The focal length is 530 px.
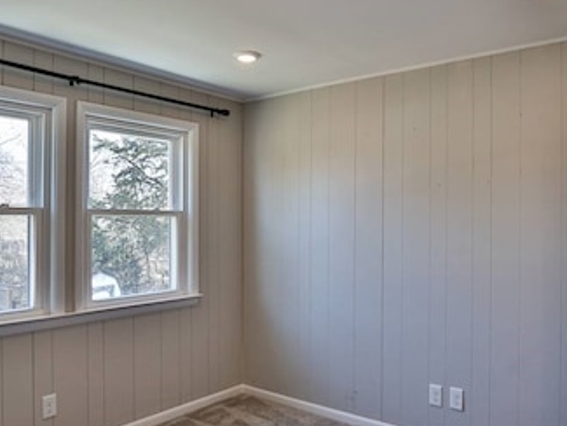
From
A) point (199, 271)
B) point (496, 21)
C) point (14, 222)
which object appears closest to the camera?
point (496, 21)

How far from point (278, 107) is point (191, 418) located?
2.34 meters

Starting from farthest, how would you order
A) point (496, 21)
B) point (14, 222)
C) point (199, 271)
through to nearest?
point (199, 271) → point (14, 222) → point (496, 21)

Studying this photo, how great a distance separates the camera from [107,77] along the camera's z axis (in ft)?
11.1

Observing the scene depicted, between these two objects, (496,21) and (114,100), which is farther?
(114,100)

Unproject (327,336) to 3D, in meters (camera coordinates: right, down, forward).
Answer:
(0.32, 0.88, 3.76)

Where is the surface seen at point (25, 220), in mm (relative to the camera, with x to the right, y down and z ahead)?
(-1441, 46, 3083)

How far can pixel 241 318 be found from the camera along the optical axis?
4288 millimetres

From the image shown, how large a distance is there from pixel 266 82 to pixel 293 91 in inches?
10.8

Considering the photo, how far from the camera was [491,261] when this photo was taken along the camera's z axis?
2986 mm

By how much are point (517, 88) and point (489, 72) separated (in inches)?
7.6

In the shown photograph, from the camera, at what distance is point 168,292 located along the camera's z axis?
3.82m

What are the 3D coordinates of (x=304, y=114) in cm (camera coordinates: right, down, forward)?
(16, -72, 391)

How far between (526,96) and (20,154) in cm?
283

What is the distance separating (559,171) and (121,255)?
2.70 metres

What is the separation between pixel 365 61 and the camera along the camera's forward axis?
3.24m

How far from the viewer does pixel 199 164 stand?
13.0 ft

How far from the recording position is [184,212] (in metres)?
3.91

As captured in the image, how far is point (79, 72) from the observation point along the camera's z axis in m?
3.26

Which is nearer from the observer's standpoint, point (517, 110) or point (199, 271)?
point (517, 110)

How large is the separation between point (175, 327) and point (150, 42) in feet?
6.29

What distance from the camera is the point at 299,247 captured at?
3.93 m
